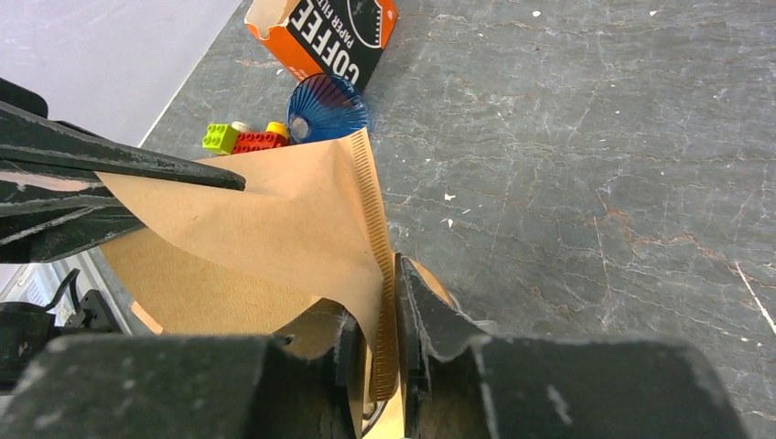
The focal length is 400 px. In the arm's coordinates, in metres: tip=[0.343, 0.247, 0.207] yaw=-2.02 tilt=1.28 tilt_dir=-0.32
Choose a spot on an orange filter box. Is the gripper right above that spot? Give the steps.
Orange filter box: pixel (324, 36)
Spot straight below the gripper: (381, 265)
Error right in the image ≈ -0.110 m
Error up in the image ≈ 0.261 m
Image right, in the arm's axes = (cos(yaw), sin(yaw)) = (cos(-2.02), sin(-2.02)) = (-0.434, -0.901)
Image up, in the arm's axes = (-sin(yaw), cos(yaw)) = (0.901, -0.434)
Move = error right · image right + error up · image up = -0.110 · (-0.434, -0.901) + 0.261 · (0.901, -0.434) = (0.283, -0.014) m
Target = tip + move = (0.343, 0.247) + (0.283, -0.014) = (0.626, 0.233) m
Length of the move = √(0.283² + (-0.014)²) = 0.283 m
Lined up (within 0.02 m)? 0.283 ≥ 0.02, so no
